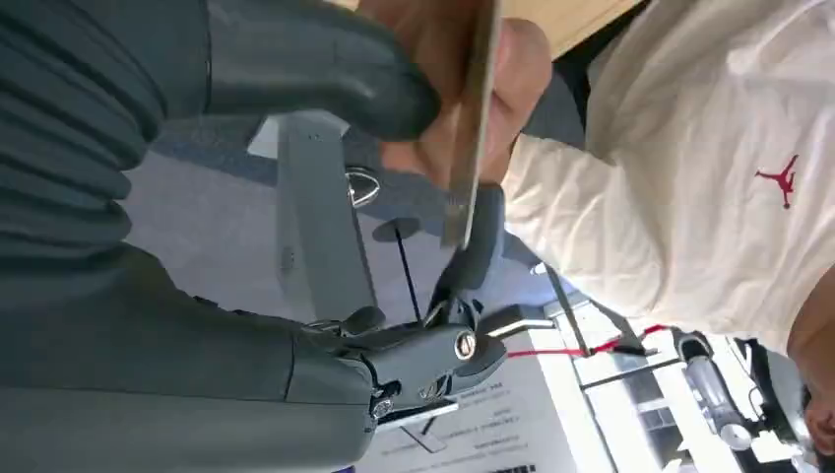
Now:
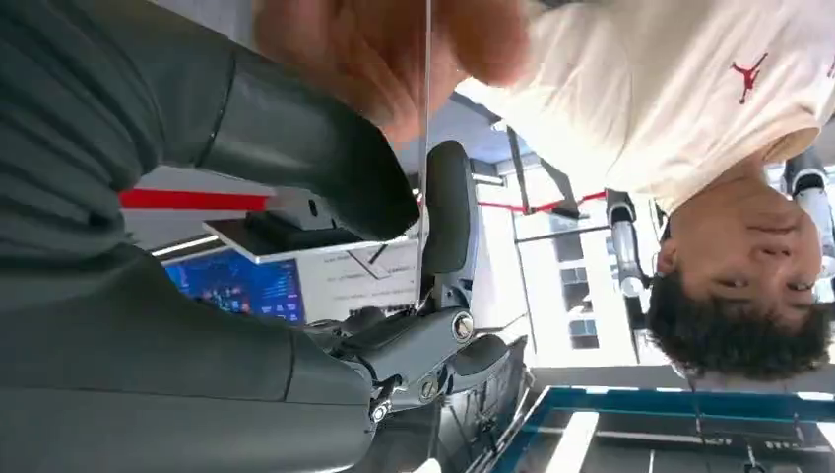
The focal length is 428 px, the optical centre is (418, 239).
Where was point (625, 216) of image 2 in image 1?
[699, 350]
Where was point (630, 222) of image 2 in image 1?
[707, 357]
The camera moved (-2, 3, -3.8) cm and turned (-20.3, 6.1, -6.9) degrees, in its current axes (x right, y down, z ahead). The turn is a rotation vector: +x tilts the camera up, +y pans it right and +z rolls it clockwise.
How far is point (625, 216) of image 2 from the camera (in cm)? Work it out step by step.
Match in image 1: (699, 350)
Lens distortion: small
With the camera's turn undone = (699, 350) rotated by (20.3, -6.1, 6.9) degrees = (624, 221)
Disparity in y = 221 - 216 = 5 px, too small to triangulate
Estimated depth ≈ 165.0 cm
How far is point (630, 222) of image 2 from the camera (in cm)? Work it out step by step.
Match in image 1: (707, 357)
Lens distortion: small
With the camera's turn undone = (707, 357) rotated by (20.3, -6.1, 6.9) degrees = (629, 228)
Disparity in y = 228 - 222 = 6 px, too small to triangulate
Estimated depth ≈ 165.3 cm
